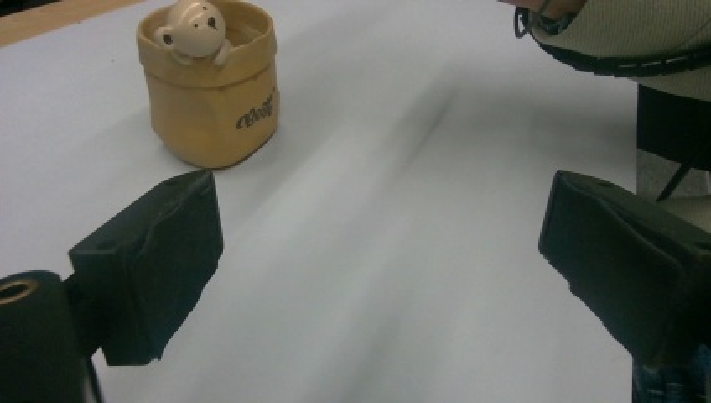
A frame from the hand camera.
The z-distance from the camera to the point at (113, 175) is 22.9 centimeters.
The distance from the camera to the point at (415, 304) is 19.5 centimeters.
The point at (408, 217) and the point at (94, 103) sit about 24.9 centimeters from each other.
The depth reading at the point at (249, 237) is 21.0 centimeters.
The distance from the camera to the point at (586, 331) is 19.7 centimeters.
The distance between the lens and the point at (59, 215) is 20.5 centimeters.
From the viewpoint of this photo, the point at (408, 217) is 23.5 centimeters away.
